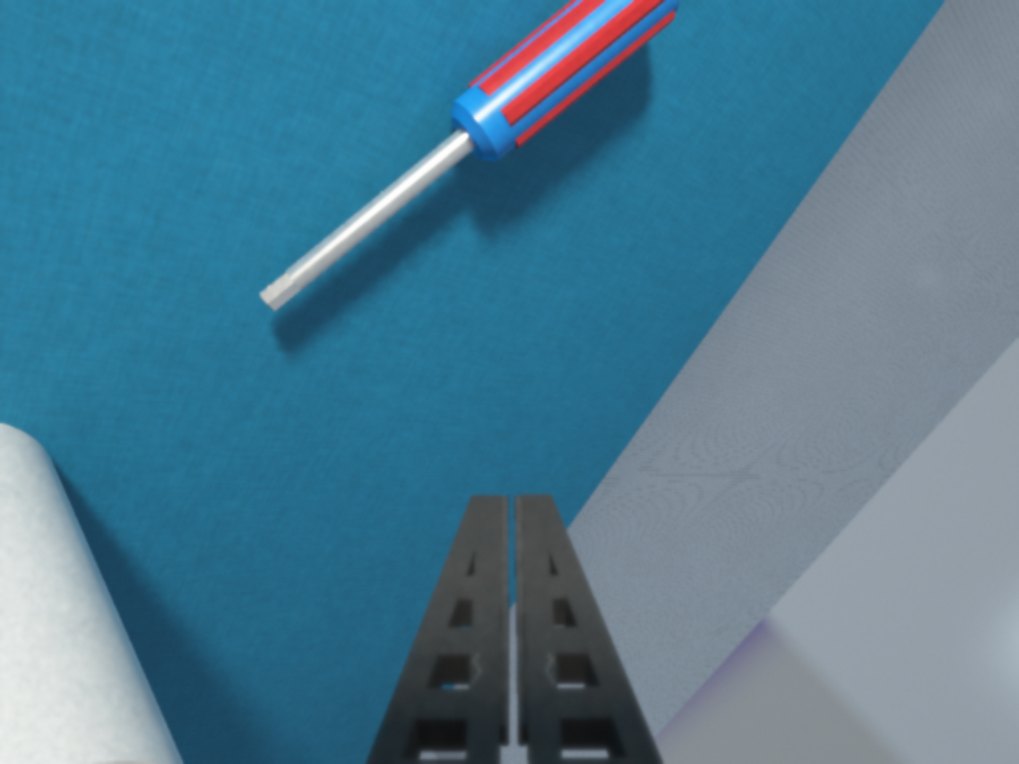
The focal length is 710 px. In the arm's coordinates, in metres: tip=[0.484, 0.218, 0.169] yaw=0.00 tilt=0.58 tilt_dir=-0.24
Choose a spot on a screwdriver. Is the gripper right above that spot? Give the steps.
Screwdriver: pixel (502, 112)
Going straight down, the gripper lands at: (231, 145)
Gap right in the image ~ 0.070 m
Gap up in the image ~ -0.001 m
Image right, in the arm's axes = (cos(yaw), sin(yaw)) = (cos(0.00), sin(0.00)) = (1.000, 0.000)
Image up, in the arm's axes = (-sin(yaw), cos(yaw)) = (0.000, 1.000)
Move = gap right * image right + gap up * image up = 0.070 * (1.000, 0.000) + (-0.001) * (0.000, 1.000) = (0.070, -0.001) m
Target = tip + move = (0.484, 0.218) + (0.070, -0.001) = (0.554, 0.217) m
Length of the move = sqrt(0.070**2 + (-0.001)**2) = 0.070 m
Lined up (within 0.02 m)? 0.070 >= 0.02, so no
